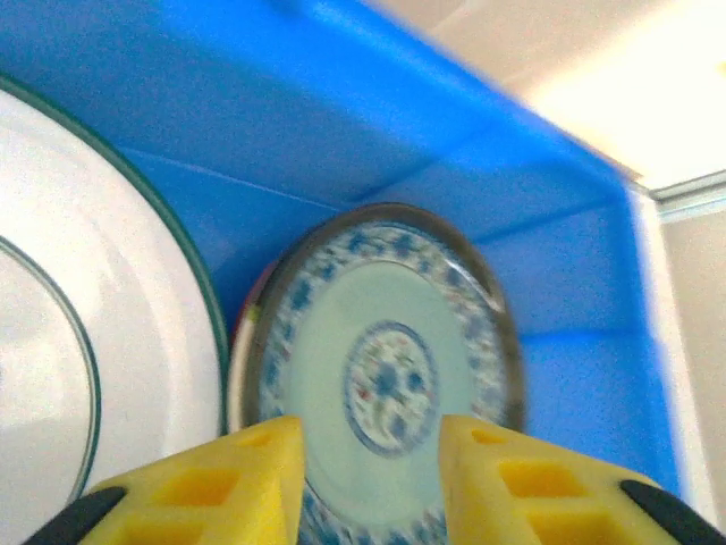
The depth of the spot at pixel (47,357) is 11.5 cm.
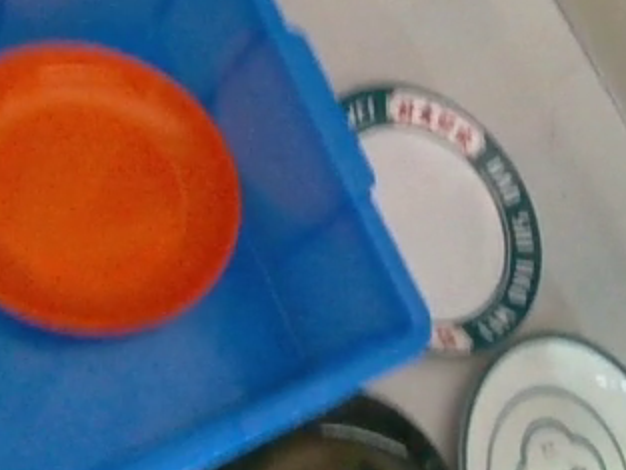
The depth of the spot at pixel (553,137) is 59.5 cm.
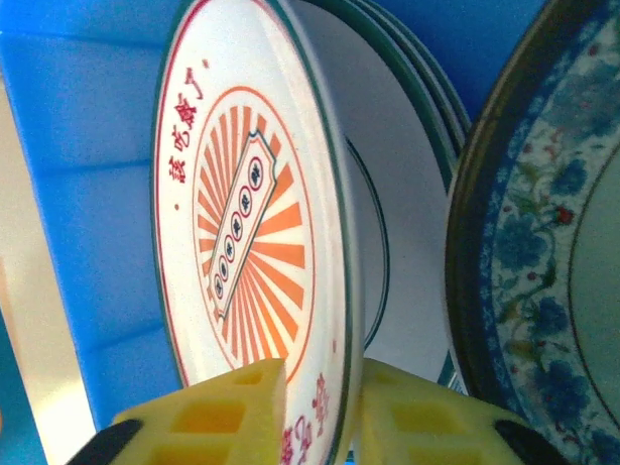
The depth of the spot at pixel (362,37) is 10.3 cm.
